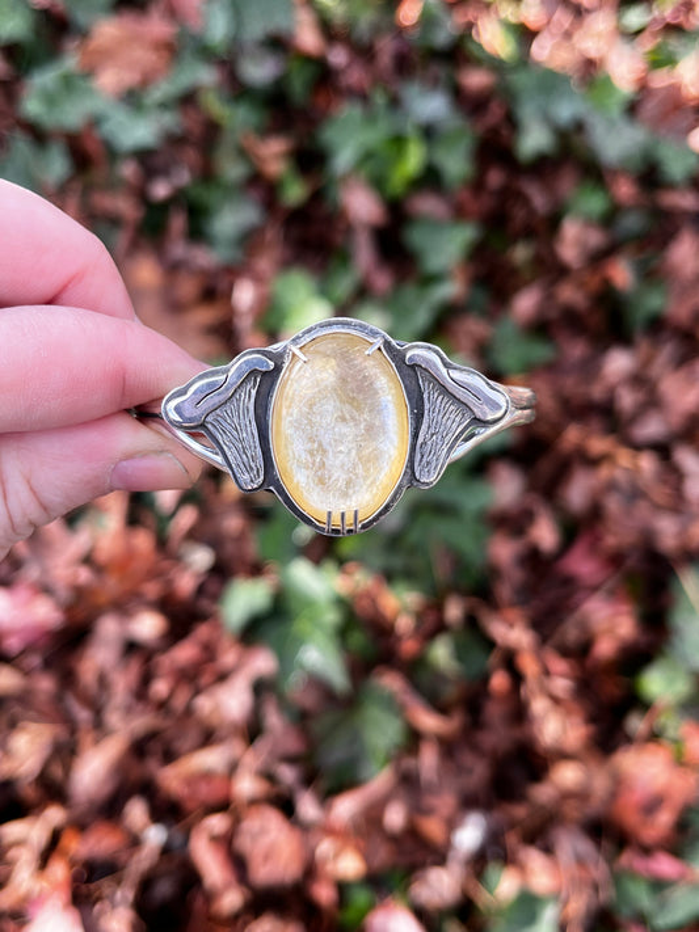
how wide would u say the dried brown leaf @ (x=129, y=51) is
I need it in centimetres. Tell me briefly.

Measured across, the dried brown leaf @ (x=129, y=51) comes to 5.2 centimetres.

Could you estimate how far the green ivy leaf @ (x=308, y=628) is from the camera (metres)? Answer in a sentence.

The estimated depth of the green ivy leaf @ (x=308, y=628) from the camera is 0.578 metres.

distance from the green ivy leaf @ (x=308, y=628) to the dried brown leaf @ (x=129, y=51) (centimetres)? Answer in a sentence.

In the real scene, the green ivy leaf @ (x=308, y=628) and the dried brown leaf @ (x=129, y=51) are separated by 31.7 centimetres, point to point.

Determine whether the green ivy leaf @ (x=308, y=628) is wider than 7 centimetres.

no

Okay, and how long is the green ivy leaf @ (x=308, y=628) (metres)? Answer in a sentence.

Lengthwise, the green ivy leaf @ (x=308, y=628) comes in at around 0.063 metres.

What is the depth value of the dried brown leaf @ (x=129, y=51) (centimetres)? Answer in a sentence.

The z-distance from the camera to the dried brown leaf @ (x=129, y=51) is 58.0 centimetres.

